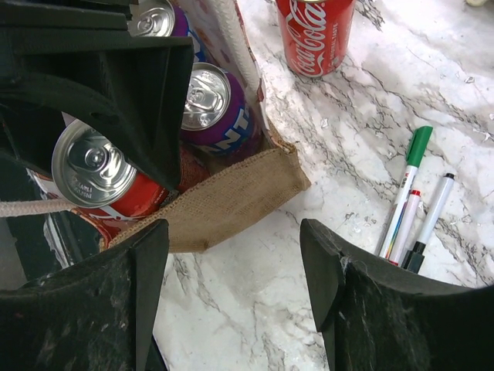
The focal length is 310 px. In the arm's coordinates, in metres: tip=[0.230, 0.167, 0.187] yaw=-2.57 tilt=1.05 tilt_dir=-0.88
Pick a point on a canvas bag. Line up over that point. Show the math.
Canvas bag: at (242, 192)
Where the gripper would land: (274, 229)
Error right in the picture ≈ -0.010 m
Error up in the picture ≈ 0.025 m
Picture right, in the arm's axes = (cos(yaw), sin(yaw)) = (cos(-2.57), sin(-2.57)) = (-0.841, -0.541)
Picture up, in the arm's axes = (-sin(yaw), cos(yaw)) = (0.541, -0.841)
Move = error right * picture right + error up * picture up = -0.010 * (-0.841, -0.541) + 0.025 * (0.541, -0.841) = (0.022, -0.016) m
Target = tip + move = (0.230, 0.167) + (0.022, -0.016) = (0.252, 0.151) m
Length of the move = sqrt(0.022^2 + (-0.016)^2) = 0.027 m
Lined up before moving (within 0.02 m)? 0.027 >= 0.02, so no
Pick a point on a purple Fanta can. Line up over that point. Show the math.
Purple Fanta can: at (218, 125)
Where the gripper would land: (274, 229)
Error right in the picture ≈ -0.027 m
Error up in the picture ≈ 0.076 m
Picture right, in the arm's axes = (cos(yaw), sin(yaw)) = (cos(-2.57), sin(-2.57)) = (-0.841, -0.541)
Picture up, in the arm's axes = (-sin(yaw), cos(yaw)) = (0.541, -0.841)
Move = error right * picture right + error up * picture up = -0.027 * (-0.841, -0.541) + 0.076 * (0.541, -0.841) = (0.064, -0.049) m
Target = tip + move = (0.230, 0.167) + (0.064, -0.049) = (0.294, 0.118) m
Length of the move = sqrt(0.064^2 + (-0.049)^2) = 0.081 m
Lined up before moving (within 0.02 m)? 0.081 >= 0.02, so no
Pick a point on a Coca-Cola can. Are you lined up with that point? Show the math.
Coca-Cola can: at (113, 196)
Where the gripper would land: (274, 229)
Error right in the picture ≈ -0.064 m
Error up in the picture ≈ 0.016 m
Picture right, in the arm's axes = (cos(yaw), sin(yaw)) = (cos(-2.57), sin(-2.57)) = (-0.841, -0.541)
Picture up, in the arm's axes = (-sin(yaw), cos(yaw)) = (0.541, -0.841)
Move = error right * picture right + error up * picture up = -0.064 * (-0.841, -0.541) + 0.016 * (0.541, -0.841) = (0.062, 0.021) m
Target = tip + move = (0.230, 0.167) + (0.062, 0.021) = (0.292, 0.188) m
Length of the move = sqrt(0.062^2 + 0.021^2) = 0.065 m
Lined up (within 0.02 m)? 0.065 >= 0.02, so no
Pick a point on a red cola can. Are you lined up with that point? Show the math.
Red cola can: at (314, 26)
Where the gripper would land: (274, 229)
Error right in the picture ≈ 0.046 m
Error up in the picture ≈ 0.157 m
Picture right, in the arm's axes = (cos(yaw), sin(yaw)) = (cos(-2.57), sin(-2.57)) = (-0.841, -0.541)
Picture up, in the arm's axes = (-sin(yaw), cos(yaw)) = (0.541, -0.841)
Move = error right * picture right + error up * picture up = 0.046 * (-0.841, -0.541) + 0.157 * (0.541, -0.841) = (0.046, -0.157) m
Target = tip + move = (0.230, 0.167) + (0.046, -0.157) = (0.276, 0.010) m
Length of the move = sqrt(0.046^2 + (-0.157)^2) = 0.164 m
Lined up (within 0.02 m)? 0.164 >= 0.02, so no
